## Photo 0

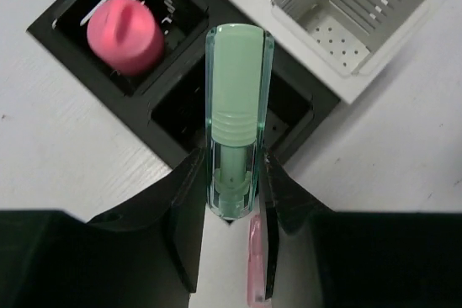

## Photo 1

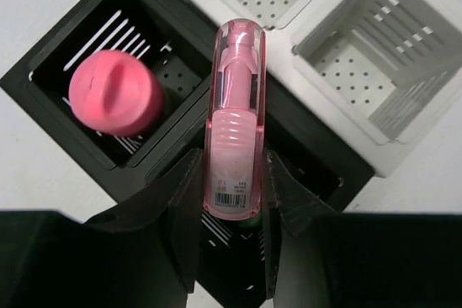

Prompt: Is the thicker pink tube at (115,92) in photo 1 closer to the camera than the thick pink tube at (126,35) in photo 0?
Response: yes

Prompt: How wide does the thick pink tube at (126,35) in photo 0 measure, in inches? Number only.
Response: 1.6

